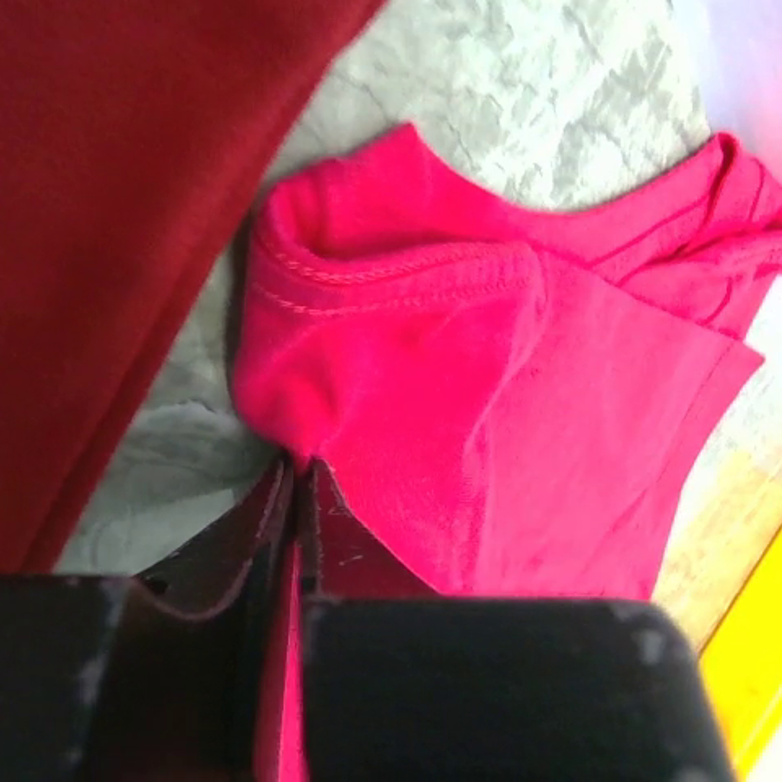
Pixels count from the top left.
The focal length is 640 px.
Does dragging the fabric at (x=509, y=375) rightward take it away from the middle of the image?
yes

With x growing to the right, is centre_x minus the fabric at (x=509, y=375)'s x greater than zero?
no

